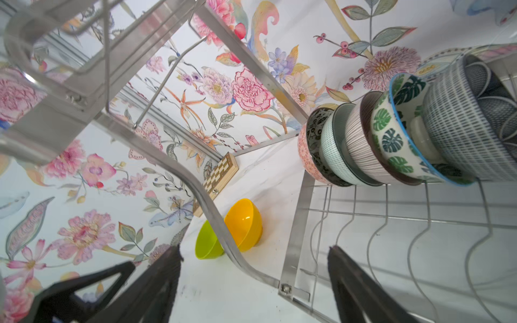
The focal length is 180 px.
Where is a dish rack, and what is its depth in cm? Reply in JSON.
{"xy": [76, 102], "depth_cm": 14.2}
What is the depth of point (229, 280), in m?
0.407
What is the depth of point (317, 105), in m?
0.470
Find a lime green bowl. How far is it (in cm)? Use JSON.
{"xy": [207, 239], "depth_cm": 51.9}
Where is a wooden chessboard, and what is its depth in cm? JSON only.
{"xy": [223, 172], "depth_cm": 68.3}
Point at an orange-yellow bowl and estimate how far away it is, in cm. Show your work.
Location: (243, 220)
Edge pixels: (235, 204), (256, 243)
Span in the image = sqrt((256 - 235)^2 + (243 - 204)^2) = 44 px
Actual span ≈ 10.5 cm
Distance from the camera = focal length * actual span / span in the image = 180 * 10.5 / 44 = 43.0 cm
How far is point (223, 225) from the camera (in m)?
0.204
